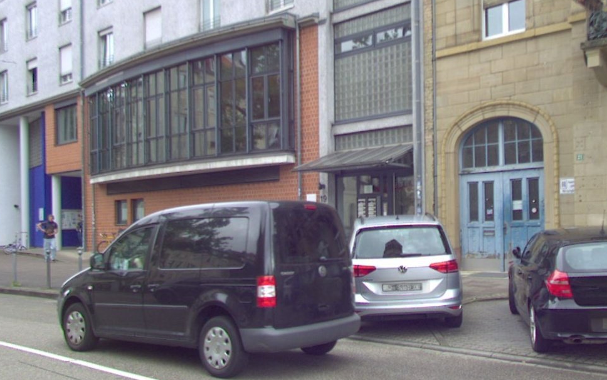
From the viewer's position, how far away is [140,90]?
26.1 m

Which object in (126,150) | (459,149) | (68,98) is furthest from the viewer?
(68,98)

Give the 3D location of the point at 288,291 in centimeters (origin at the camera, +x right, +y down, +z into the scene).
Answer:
(-13, 93, 588)

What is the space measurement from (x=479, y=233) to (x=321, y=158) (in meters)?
5.45

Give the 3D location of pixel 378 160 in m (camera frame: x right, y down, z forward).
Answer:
(1.90, -0.71, 15.64)

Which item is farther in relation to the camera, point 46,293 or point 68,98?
point 68,98

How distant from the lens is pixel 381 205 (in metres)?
17.4

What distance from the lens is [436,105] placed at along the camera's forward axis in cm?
1585

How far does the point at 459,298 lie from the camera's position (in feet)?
27.4

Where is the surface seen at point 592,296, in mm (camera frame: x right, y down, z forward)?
(3166, 1127, 6604)

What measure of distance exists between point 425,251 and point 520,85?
7.24 metres

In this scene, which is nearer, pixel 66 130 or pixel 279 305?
pixel 279 305

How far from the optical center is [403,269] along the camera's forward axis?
839cm

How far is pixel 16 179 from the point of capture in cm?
3715

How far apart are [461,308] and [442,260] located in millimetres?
681

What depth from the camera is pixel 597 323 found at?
6.50 meters

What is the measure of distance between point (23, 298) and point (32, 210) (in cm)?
1975

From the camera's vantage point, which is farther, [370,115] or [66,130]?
[66,130]

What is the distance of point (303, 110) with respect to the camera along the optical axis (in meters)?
19.2

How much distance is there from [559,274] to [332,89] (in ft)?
41.7

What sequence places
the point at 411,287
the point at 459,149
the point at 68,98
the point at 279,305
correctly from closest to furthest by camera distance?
the point at 279,305 < the point at 411,287 < the point at 459,149 < the point at 68,98

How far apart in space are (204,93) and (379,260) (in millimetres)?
15708

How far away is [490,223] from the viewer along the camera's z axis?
15.0m
